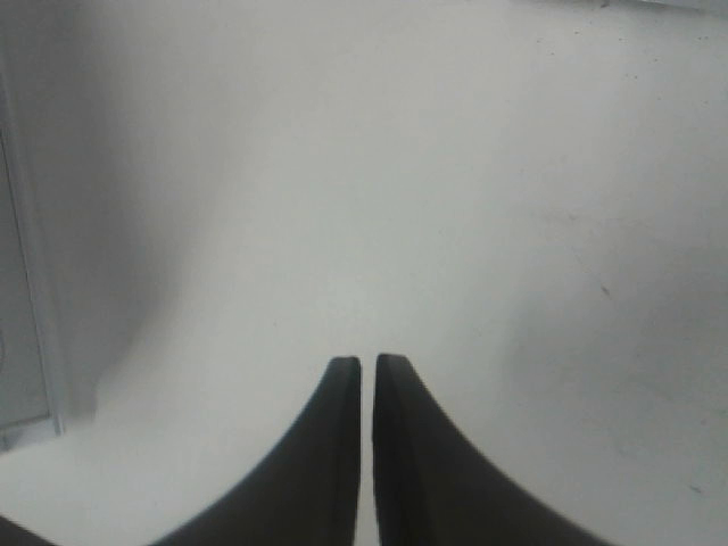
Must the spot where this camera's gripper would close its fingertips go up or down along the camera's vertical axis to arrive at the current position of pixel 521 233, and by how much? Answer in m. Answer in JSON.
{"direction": "up", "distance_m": 0.038}

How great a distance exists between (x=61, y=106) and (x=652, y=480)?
1.119 feet

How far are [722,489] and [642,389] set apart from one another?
0.04m

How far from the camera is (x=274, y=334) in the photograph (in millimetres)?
270

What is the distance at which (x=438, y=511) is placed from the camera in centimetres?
6.6

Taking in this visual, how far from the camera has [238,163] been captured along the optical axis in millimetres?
285

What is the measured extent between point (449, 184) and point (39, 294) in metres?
0.23

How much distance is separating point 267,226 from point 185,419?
0.332ft

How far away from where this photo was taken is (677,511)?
0.22 meters

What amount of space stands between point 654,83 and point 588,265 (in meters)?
0.08

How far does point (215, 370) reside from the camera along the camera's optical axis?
0.904 ft

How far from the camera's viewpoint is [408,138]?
264mm

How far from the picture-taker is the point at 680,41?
238mm

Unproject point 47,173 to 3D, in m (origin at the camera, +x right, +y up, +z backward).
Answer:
(-0.174, 0.042, -0.316)

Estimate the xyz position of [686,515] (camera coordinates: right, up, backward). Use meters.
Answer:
(0.124, -0.102, -0.220)

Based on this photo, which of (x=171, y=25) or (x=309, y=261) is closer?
(x=309, y=261)

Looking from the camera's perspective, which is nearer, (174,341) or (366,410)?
(366,410)

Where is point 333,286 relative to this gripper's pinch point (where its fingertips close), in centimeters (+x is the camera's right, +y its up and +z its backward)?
(-1.4, 1.5, -14.4)

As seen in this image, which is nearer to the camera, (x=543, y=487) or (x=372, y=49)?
(x=543, y=487)

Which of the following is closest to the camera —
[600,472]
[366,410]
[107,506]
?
[600,472]

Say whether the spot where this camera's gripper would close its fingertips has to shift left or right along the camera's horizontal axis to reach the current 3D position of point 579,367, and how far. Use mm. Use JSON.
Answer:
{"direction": "right", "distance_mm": 88}

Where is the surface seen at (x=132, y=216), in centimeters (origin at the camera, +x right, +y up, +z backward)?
(-12.1, 1.8, -29.8)

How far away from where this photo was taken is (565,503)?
23.1 centimetres

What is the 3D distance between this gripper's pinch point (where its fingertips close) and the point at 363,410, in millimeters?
140

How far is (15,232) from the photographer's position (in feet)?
1.03

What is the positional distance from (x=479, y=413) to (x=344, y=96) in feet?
0.52

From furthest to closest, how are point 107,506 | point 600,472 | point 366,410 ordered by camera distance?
point 107,506 > point 366,410 > point 600,472
